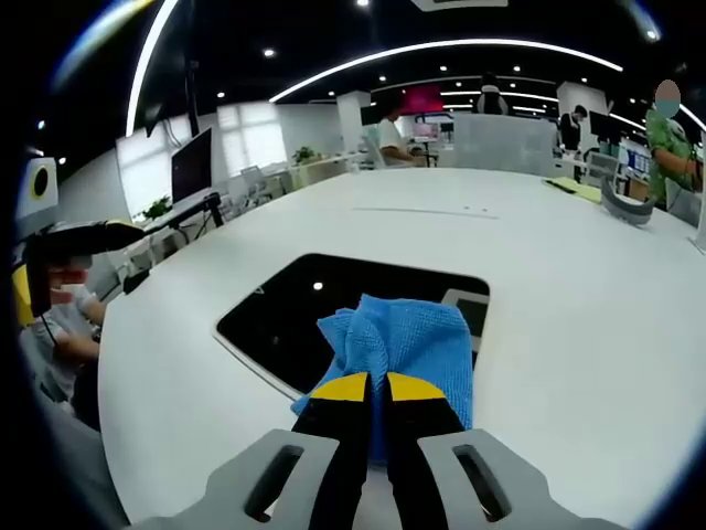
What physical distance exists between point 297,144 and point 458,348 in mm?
5656

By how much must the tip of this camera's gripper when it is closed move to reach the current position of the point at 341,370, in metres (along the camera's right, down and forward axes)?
(-0.026, 0.002, -0.004)

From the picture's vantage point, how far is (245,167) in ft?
12.517

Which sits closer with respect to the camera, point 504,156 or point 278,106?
point 504,156

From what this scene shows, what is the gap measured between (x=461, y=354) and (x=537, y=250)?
0.203 metres

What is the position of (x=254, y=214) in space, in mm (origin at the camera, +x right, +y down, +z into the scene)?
(-362, -179, 662)

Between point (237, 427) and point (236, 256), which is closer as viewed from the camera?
point (237, 427)

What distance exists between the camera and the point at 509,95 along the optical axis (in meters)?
3.787

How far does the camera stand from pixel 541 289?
167 mm

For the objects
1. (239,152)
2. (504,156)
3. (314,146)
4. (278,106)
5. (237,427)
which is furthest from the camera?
(314,146)

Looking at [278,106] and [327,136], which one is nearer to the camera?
[278,106]

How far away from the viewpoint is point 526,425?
0.080 metres

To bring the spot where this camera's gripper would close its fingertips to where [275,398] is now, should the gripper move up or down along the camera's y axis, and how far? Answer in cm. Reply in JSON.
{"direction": "down", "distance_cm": 2.7}

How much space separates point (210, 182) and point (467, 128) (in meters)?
0.986

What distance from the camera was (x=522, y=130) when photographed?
2.160ft

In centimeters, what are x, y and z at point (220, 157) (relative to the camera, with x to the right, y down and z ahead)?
(-280.0, -215.5, 335.5)

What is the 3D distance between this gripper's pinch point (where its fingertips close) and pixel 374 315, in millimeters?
31

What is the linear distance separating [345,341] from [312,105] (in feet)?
20.740

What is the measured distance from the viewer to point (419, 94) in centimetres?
213.1

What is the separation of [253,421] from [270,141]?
533.1 centimetres

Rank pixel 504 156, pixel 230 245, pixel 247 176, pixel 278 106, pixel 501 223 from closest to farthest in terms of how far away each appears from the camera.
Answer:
pixel 501 223, pixel 230 245, pixel 504 156, pixel 247 176, pixel 278 106

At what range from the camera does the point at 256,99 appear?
11.698 feet

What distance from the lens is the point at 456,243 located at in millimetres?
269

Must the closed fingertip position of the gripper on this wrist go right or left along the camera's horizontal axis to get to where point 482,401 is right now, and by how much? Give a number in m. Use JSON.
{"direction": "right", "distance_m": 0.053}

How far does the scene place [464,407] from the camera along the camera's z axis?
0.093 meters

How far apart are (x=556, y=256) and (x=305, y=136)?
19.003 feet

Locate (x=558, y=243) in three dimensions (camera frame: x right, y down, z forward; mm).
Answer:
(253, -36, 228)
